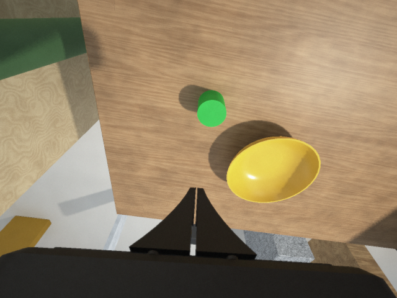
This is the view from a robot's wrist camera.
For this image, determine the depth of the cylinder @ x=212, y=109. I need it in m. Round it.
About 0.28 m.

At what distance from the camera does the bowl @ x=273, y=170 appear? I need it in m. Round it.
The depth is 0.41 m.

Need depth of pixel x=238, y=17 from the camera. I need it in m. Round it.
That's 0.24 m.

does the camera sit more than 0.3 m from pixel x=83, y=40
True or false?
true

